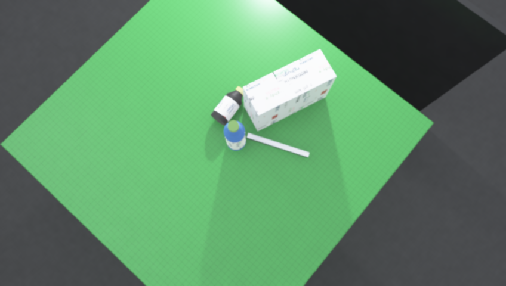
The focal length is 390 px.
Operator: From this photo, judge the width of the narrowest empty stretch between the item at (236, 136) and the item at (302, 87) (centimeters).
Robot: 4.3
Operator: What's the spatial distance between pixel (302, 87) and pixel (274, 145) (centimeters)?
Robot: 20.6
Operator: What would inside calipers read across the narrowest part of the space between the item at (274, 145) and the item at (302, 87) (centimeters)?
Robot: 1.8
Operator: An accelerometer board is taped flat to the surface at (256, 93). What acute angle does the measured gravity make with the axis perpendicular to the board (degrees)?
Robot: 0
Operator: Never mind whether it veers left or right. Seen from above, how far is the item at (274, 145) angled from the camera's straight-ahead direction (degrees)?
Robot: 72
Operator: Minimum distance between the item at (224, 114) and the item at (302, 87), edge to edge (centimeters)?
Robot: 0.7
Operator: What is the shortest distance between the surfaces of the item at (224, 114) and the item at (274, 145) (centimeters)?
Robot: 6.9
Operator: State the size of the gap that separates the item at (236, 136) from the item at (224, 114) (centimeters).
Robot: 2.5
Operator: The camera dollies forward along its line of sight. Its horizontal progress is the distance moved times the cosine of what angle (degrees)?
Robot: 77
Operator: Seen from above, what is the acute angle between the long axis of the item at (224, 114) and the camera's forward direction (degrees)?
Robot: 36
